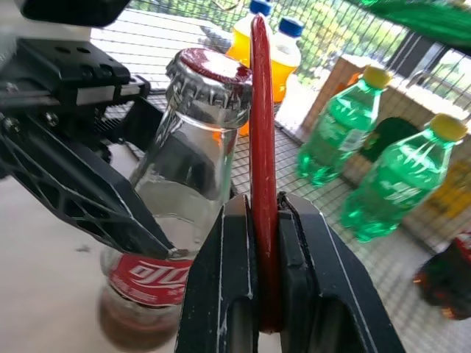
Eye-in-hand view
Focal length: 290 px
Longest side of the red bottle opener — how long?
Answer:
Around 0.090 metres, longest side.
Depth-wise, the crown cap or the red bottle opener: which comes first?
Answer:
The red bottle opener, I think.
